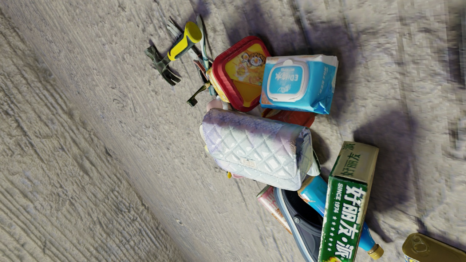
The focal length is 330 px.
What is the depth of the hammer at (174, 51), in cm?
81.9
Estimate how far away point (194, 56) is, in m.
0.805
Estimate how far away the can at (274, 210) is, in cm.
93.8
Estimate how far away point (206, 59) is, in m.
0.743
